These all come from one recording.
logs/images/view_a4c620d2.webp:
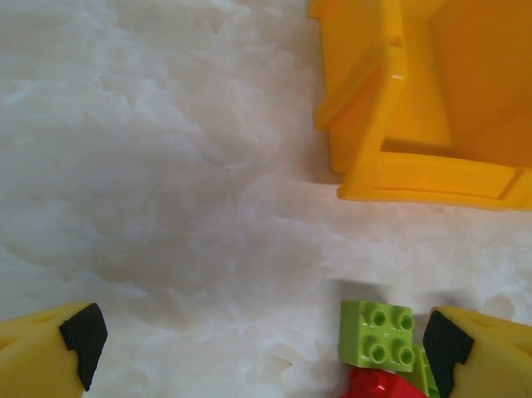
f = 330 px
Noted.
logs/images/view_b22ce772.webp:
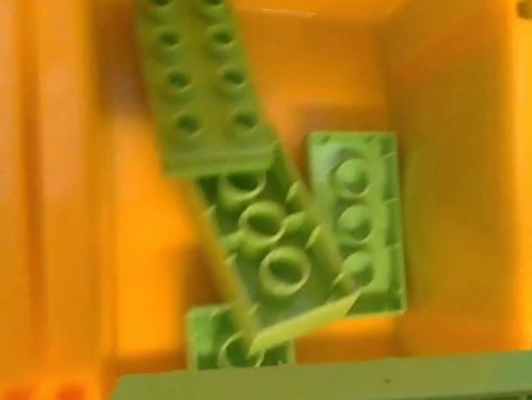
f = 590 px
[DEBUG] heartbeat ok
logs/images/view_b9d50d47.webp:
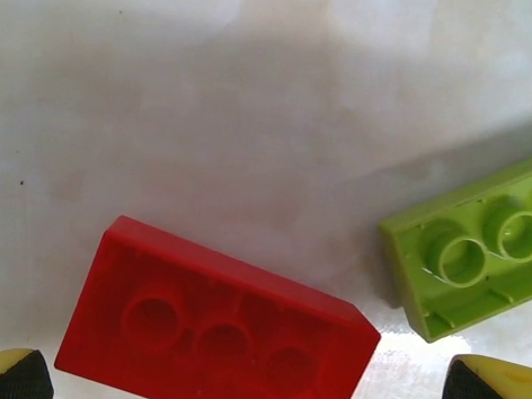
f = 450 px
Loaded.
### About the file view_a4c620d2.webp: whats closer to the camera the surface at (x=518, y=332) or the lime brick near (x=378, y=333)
the surface at (x=518, y=332)

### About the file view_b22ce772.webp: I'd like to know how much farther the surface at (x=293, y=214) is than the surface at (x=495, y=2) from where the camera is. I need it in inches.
1.2 in

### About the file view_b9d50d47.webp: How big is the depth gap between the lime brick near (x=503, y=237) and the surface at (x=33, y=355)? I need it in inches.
1.3 in

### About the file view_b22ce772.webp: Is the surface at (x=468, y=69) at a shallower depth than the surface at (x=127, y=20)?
yes

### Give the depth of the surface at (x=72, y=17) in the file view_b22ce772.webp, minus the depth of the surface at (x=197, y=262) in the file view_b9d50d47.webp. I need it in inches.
1.1 in

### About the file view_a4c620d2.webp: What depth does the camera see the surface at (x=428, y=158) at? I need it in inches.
6.8 in

